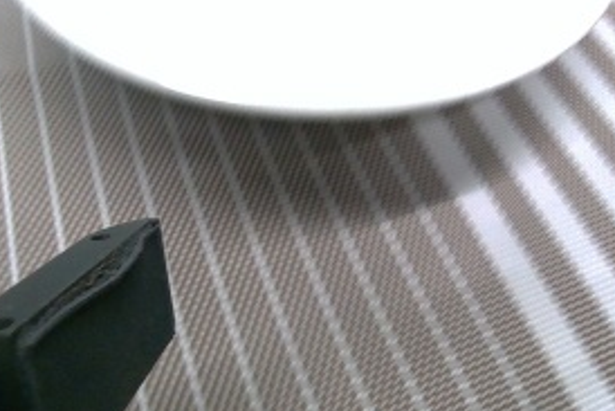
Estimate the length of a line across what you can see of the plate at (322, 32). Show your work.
Physical span ~ 13.4 cm
Edge pixels: (68, 47), (566, 47)
Apparent span = 566 - 68 = 498 px
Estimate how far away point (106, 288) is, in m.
0.071
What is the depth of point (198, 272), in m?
0.137
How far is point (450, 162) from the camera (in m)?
0.161
